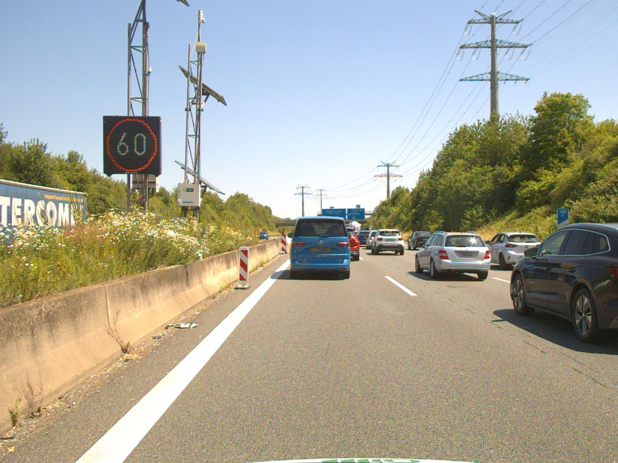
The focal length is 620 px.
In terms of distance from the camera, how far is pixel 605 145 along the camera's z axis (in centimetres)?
4457

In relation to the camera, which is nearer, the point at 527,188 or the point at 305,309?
the point at 305,309

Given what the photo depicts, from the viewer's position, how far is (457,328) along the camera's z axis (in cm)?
954

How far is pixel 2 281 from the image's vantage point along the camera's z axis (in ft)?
19.3

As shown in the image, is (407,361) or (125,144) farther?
(125,144)

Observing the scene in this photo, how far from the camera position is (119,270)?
9.73m

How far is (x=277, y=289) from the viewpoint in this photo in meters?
15.9

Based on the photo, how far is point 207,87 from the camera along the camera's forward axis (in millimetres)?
18356

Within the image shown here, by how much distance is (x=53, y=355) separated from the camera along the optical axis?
19.3 feet

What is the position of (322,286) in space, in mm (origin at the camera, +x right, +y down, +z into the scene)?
(368, 1396, 16558)

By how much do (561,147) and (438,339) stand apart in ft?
177

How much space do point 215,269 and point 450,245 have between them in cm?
755

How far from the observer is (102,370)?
6.75m

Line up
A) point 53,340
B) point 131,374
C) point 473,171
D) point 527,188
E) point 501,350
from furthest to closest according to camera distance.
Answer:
point 473,171 > point 527,188 > point 501,350 > point 131,374 > point 53,340

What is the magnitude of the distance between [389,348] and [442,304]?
16.8 feet

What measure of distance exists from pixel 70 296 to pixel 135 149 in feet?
21.9

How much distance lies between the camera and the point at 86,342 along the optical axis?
669 centimetres

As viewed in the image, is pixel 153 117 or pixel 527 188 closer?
pixel 153 117

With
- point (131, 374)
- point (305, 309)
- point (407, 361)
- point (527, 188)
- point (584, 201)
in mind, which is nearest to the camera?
point (131, 374)

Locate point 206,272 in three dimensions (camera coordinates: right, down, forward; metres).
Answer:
(-2.25, 0.87, 13.79)

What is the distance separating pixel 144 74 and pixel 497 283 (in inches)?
441

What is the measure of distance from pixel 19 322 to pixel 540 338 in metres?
6.80

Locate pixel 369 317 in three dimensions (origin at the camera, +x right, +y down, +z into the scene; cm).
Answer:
(107, 144, 1094)
